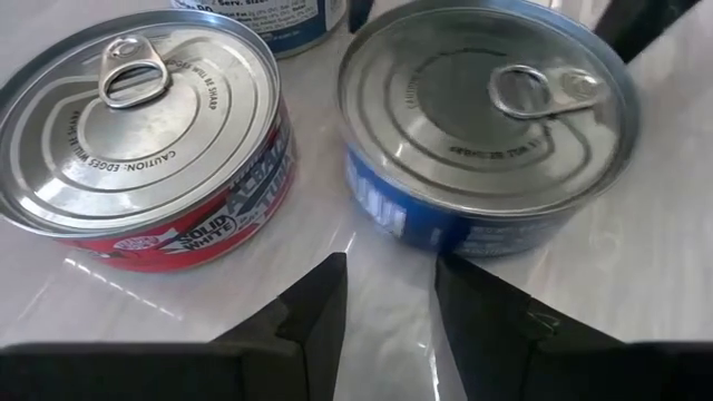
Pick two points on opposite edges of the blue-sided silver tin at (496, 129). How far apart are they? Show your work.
Physical span ≈ 7.4 cm
Edge pixels: (348, 129), (638, 129)
Span in pixels = 638 − 348 = 290 px
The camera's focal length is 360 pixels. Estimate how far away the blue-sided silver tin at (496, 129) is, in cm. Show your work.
Depth = focal length × physical span ÷ span in pixels = 360 × 7.4 ÷ 290 = 9.2 cm
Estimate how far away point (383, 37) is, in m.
0.106
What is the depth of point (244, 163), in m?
0.092
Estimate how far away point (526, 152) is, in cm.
9.0
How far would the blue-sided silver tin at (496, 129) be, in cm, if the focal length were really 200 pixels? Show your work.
Depth = focal length × physical span ÷ span in pixels = 200 × 7.4 ÷ 290 = 5.1 cm
